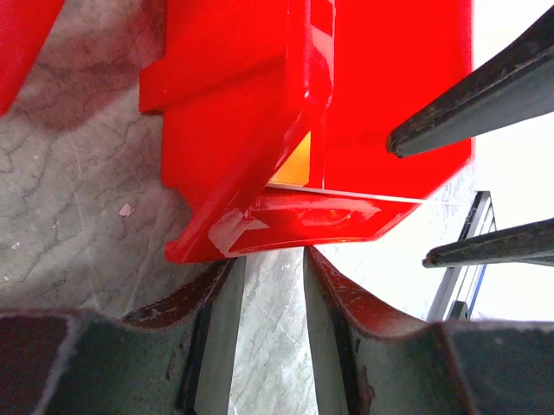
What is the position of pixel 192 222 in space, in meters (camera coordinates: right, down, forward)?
(-0.023, 0.004, 0.093)

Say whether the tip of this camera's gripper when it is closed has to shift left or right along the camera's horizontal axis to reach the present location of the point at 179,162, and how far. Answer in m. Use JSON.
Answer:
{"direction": "left", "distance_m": 0.034}

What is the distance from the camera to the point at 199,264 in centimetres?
11.5

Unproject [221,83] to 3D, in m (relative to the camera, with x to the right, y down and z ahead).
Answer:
(-0.015, -0.034, 0.091)

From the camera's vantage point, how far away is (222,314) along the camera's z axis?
0.354ft

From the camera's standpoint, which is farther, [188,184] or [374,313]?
[188,184]

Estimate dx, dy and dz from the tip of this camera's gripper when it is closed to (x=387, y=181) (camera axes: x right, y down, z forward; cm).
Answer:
(5.2, -3.2, 1.3)

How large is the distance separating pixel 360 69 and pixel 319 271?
0.356 feet

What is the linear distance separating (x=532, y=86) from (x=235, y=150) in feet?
0.261

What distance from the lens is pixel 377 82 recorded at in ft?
0.542

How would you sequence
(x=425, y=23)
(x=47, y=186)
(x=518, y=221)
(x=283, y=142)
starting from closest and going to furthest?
(x=283, y=142) → (x=47, y=186) → (x=425, y=23) → (x=518, y=221)

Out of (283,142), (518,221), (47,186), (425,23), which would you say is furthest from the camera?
(518,221)

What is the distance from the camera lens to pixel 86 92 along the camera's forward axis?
0.108 metres

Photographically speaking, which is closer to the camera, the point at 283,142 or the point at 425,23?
the point at 283,142

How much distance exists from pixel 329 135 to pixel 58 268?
0.134m

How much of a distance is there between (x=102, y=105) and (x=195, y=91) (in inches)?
1.42

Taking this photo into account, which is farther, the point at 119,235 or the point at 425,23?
the point at 425,23

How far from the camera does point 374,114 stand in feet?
0.544

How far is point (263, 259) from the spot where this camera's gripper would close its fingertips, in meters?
0.019

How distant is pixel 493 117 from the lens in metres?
0.100

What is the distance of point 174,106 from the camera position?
111 mm

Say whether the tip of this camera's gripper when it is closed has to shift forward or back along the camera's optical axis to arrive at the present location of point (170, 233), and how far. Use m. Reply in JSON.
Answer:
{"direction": "back", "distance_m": 0.019}

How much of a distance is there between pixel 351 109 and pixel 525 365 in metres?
0.153

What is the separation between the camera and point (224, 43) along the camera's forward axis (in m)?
0.090

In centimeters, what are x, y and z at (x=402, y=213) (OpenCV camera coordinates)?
(6.1, 0.2, 16.4)

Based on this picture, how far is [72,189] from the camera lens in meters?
0.106

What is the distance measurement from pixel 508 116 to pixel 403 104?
0.198ft
